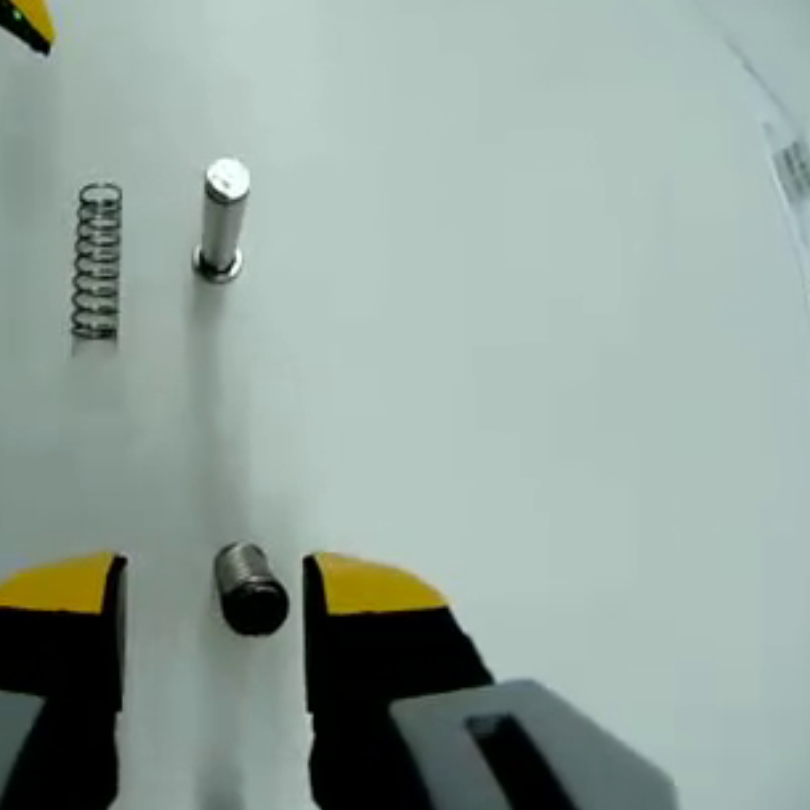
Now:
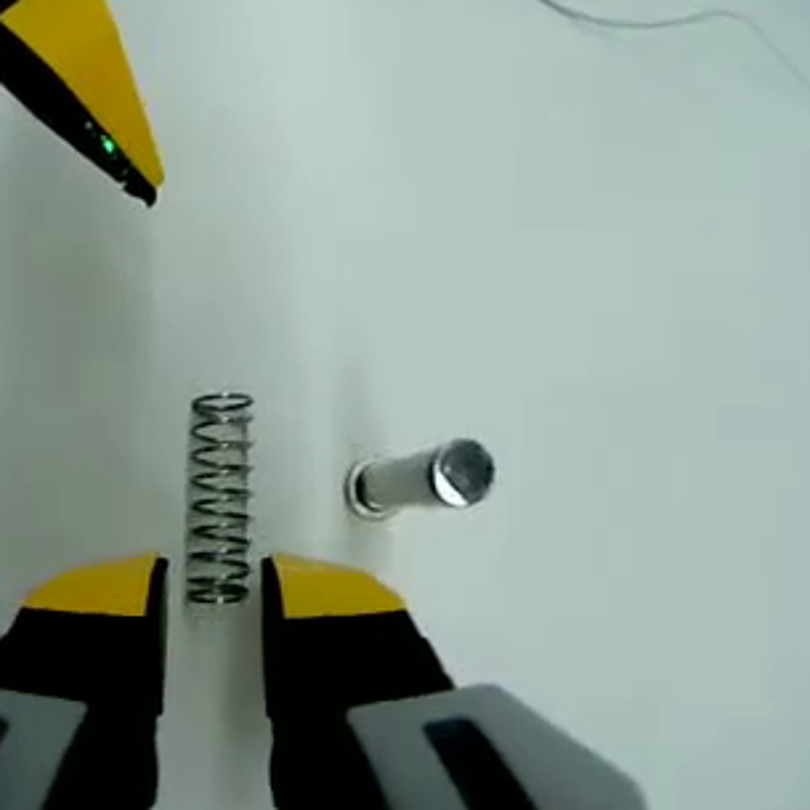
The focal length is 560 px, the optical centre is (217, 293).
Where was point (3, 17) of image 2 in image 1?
out of view
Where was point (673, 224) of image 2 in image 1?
[501, 84]
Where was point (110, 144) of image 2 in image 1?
[18, 14]
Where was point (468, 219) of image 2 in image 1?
[299, 74]
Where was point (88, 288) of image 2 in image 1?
[12, 129]
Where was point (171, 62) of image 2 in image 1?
out of view
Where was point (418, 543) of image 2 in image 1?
[251, 296]
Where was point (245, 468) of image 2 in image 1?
[116, 237]
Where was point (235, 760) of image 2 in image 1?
[111, 482]
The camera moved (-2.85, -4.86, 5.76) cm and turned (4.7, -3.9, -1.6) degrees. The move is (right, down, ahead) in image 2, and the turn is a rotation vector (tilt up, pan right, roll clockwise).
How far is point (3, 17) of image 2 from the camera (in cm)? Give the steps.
Same point in image 1: out of view, so can't triangulate
Estimated depth ≈ 9.0 cm
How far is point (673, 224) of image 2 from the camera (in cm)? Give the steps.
Same point in image 1: (501, 84)
Lens distortion: too large to triangulate
Estimated depth ≈ 16.5 cm
